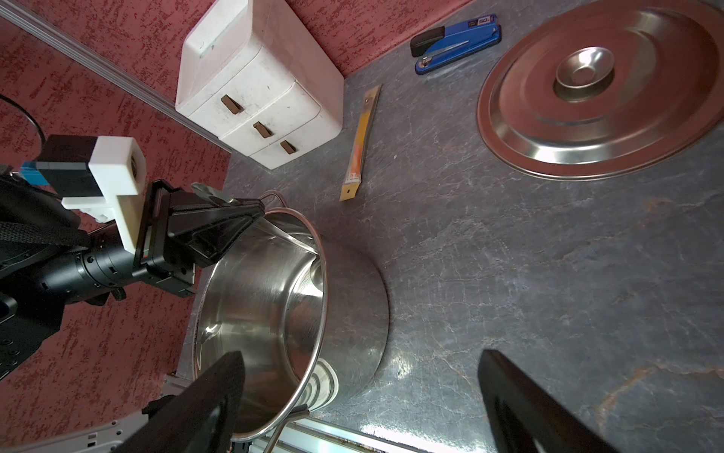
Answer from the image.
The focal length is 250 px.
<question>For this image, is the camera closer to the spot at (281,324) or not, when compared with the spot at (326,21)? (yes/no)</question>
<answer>yes</answer>
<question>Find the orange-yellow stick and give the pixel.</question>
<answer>(362,140)</answer>
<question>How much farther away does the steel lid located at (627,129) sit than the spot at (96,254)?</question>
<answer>approximately 0.067 m</answer>
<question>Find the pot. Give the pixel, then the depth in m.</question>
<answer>(274,293), 0.494 m</answer>
